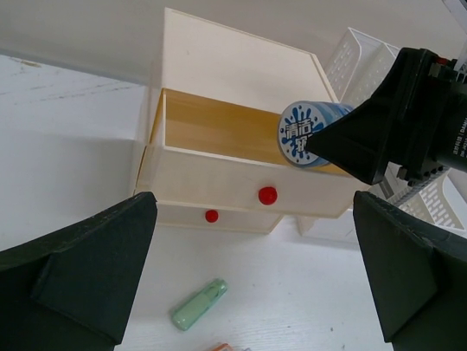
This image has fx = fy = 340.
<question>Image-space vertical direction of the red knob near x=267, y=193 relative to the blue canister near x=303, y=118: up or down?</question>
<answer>down</answer>
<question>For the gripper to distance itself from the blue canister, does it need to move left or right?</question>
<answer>left</answer>
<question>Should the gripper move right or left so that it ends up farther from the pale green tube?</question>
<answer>right</answer>
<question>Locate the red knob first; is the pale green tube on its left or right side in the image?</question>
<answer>left</answer>
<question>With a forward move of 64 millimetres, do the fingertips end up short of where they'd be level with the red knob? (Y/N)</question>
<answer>Y</answer>
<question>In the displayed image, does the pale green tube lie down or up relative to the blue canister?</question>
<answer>down</answer>
